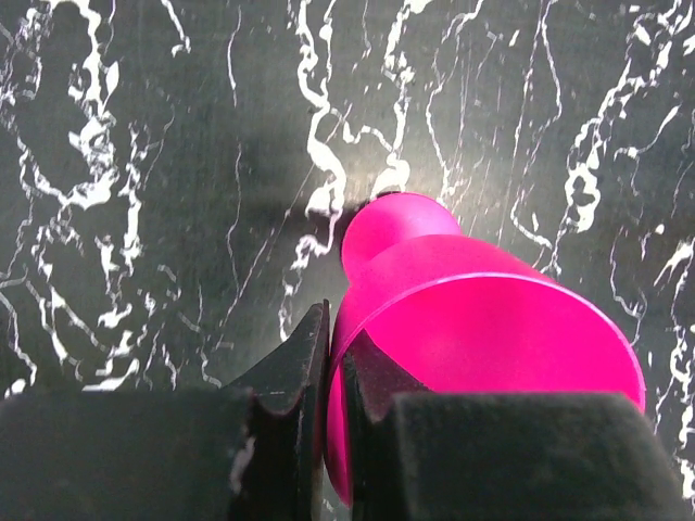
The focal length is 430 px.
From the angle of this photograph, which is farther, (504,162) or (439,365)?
(504,162)

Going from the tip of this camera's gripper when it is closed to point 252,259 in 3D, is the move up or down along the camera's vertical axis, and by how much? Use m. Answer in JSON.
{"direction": "up", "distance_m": 0.021}

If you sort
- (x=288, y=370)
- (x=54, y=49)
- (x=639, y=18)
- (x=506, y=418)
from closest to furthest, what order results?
(x=506, y=418)
(x=288, y=370)
(x=54, y=49)
(x=639, y=18)

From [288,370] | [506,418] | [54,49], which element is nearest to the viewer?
[506,418]

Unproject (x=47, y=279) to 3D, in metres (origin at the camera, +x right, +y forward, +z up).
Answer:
(-0.181, 0.260, -0.010)

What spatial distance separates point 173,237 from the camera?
0.859 feet

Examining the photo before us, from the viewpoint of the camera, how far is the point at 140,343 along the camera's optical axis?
0.273 m

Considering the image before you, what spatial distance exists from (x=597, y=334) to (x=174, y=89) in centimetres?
24.4

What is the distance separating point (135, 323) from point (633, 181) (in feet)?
1.112

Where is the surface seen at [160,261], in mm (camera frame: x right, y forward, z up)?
(-112, 264, 2)

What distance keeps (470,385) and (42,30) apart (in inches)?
11.27

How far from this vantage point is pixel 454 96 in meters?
0.259

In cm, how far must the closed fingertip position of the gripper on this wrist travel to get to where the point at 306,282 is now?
12.7

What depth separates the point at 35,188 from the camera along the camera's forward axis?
0.250 m

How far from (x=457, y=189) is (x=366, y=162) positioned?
0.061 metres

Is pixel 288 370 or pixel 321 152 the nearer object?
pixel 288 370

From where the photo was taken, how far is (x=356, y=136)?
0.259 meters

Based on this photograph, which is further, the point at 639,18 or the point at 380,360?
the point at 639,18

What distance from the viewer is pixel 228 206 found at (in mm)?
261

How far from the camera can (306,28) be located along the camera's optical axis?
245 millimetres

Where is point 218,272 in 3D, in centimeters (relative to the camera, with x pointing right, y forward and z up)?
(-7.6, 26.9, -0.6)

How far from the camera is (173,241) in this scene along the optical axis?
0.861 ft

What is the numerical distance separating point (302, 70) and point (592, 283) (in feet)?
0.780

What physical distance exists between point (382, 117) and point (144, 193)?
0.151m

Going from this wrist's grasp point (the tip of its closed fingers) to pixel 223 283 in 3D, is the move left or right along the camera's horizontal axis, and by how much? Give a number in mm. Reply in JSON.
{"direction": "left", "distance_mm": 72}

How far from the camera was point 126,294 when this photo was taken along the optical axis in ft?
0.874

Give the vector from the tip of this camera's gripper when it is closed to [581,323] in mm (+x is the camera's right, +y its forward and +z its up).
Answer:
(72, -27, 1)
